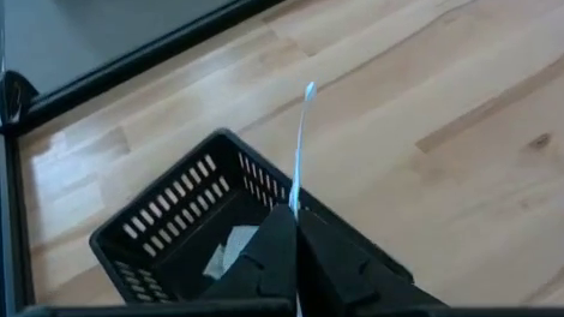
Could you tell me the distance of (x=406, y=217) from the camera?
0.262 metres

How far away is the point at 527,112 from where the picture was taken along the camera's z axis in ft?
0.956

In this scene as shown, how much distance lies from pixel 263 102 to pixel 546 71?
226mm

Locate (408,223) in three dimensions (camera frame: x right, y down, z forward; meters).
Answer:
(0.083, 0.043, 0.259)

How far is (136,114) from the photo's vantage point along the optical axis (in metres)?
0.367

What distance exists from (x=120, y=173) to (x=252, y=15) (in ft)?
0.718

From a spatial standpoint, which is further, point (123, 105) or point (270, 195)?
point (123, 105)

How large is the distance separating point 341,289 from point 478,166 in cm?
24.3

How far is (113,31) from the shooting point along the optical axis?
2.060 m

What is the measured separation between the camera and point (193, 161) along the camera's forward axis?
257mm

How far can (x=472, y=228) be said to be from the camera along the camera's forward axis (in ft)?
0.822

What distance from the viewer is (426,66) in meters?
0.334

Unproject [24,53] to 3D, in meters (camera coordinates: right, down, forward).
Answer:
(-1.454, -0.593, 2.103)

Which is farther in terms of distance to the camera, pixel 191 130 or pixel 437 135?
pixel 191 130

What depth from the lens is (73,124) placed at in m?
0.377

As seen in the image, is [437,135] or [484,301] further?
[437,135]

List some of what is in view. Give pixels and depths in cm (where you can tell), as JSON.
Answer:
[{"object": "thin white packet", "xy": [295, 180]}, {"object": "black basket", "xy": [177, 220], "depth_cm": 26.9}]

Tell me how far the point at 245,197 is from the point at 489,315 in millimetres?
255
